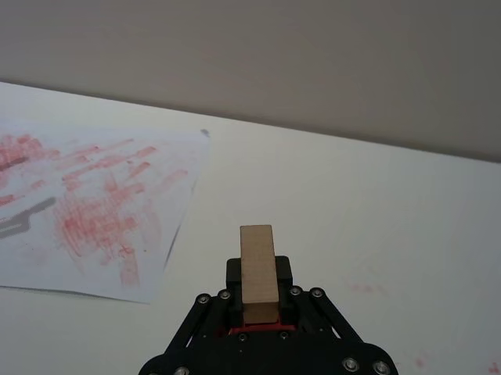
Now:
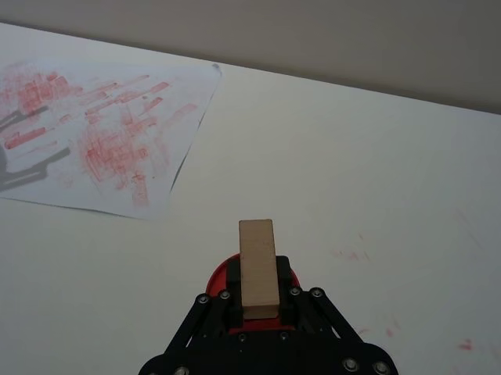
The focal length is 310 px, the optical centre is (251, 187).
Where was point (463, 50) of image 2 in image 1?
[431, 102]
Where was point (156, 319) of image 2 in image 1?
out of view
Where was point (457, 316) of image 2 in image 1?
[476, 341]
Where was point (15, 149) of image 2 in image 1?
out of view
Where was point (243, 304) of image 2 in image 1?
moved
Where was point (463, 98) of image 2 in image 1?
[433, 142]
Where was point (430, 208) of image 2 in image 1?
[428, 239]
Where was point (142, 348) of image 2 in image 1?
out of view
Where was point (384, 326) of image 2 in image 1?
[411, 358]
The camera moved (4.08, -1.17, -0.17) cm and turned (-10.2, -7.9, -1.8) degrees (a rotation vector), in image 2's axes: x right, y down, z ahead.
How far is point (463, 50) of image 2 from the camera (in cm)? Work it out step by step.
Same point in image 1: (431, 102)
Lens distortion: small
Corrected for the turn = (431, 102) rotated by (10.2, 7.9, 1.8) degrees = (514, 34)
Parallax in x = 514 - 463 = 51 px
Pixels from centre = 514 - 251 = 263 px
Depth = (focal length · move right - pixels from centre · move ahead) / parallax = (310 · 4.08 - 263 · (-0.17)) / 51 = (1264.8 - (-44.71)) / 51 = 1309.51 / 51 = 25.7 cm
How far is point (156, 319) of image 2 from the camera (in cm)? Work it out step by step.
Same point in image 1: out of view, so can't triangulate
Estimated depth ≈ 21.7 cm
